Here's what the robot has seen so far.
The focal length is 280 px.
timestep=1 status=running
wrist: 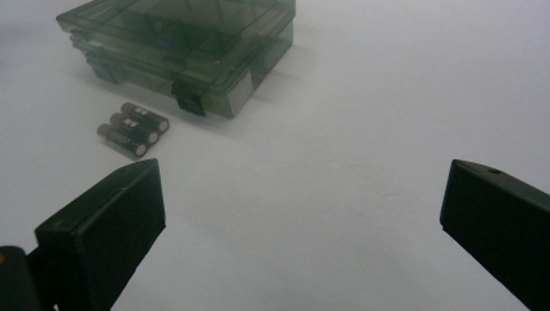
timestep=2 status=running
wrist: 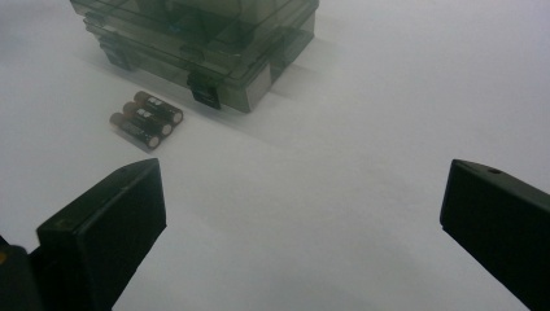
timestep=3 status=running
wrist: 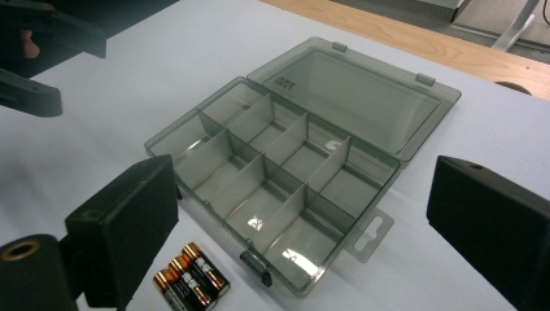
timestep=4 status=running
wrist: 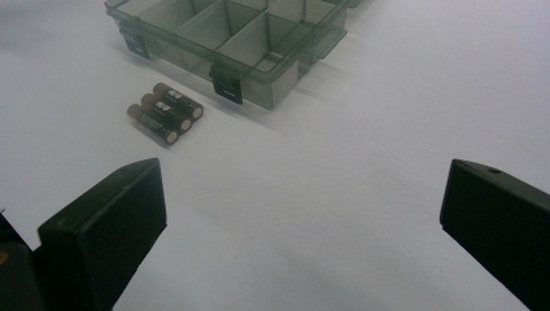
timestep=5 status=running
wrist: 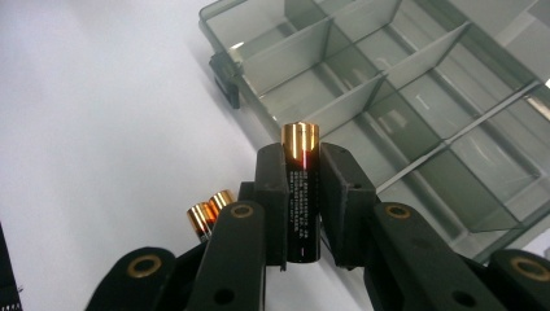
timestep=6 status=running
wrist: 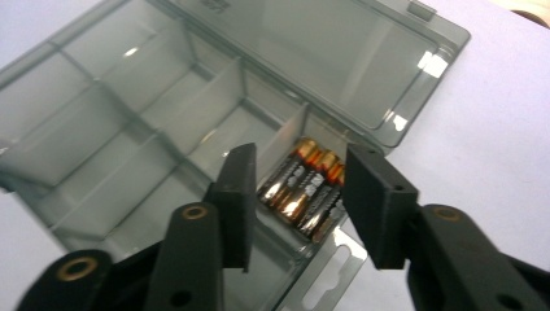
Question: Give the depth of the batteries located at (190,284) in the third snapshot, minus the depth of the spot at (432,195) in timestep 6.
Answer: 40 mm

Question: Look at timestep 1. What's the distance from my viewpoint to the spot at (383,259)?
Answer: 177 mm

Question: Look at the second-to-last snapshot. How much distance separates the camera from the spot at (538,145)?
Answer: 175 mm

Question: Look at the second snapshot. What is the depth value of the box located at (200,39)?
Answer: 211 mm

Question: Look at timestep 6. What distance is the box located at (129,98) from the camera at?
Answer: 179 mm

